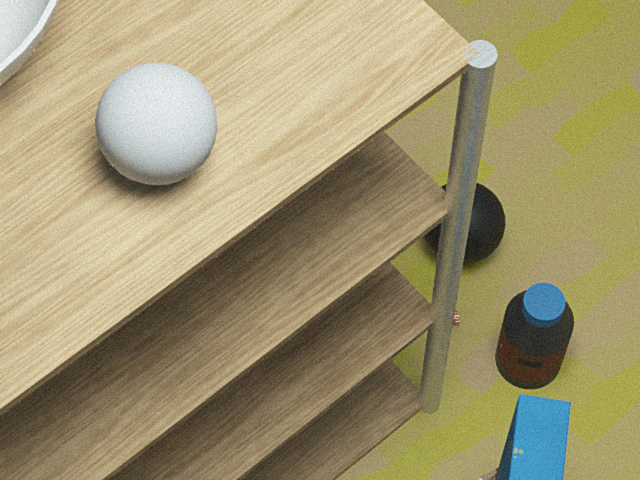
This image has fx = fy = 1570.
Does the camera see the point at (x=59, y=408) at a greater distance than the ball located at (x=156, y=123)?
Yes
What depth does the camera see the point at (x=554, y=357) at (cm)?
115.8 cm
What's the length of the vector from the point at (x=500, y=226) to the bottle located at (x=534, y=337) (cm)?
11.6 cm
distance camera the bottle located at (x=534, y=337)
Answer in cm.
113.7 cm
Find the depth of the point at (x=505, y=369). Answer in cm.
119.7 cm
How far back from the lens is the point at (x=35, y=123) (cm)?
76.3 cm
Could you figure out which of the point at (x=500, y=226) and the point at (x=378, y=152) is farther away?
The point at (x=500, y=226)
